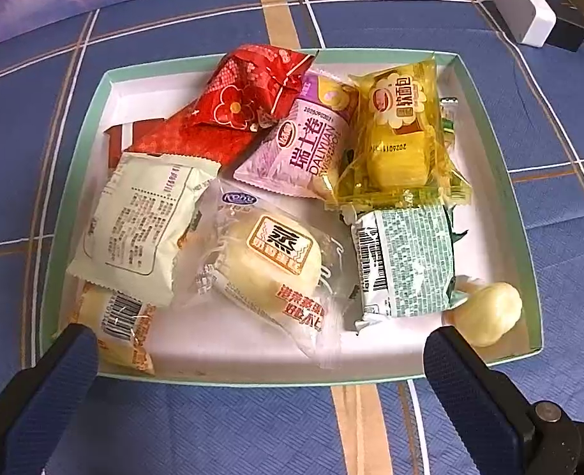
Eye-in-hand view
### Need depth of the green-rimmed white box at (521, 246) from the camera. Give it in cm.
roughly 21.6 cm

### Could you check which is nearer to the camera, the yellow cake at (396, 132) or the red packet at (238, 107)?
the yellow cake

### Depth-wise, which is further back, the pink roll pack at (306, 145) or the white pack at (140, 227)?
the pink roll pack

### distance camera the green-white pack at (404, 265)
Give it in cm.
roughly 19.7 cm

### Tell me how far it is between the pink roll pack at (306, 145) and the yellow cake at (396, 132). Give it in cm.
roughly 6.0 cm

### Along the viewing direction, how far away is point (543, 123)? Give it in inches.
roughly 11.2 in

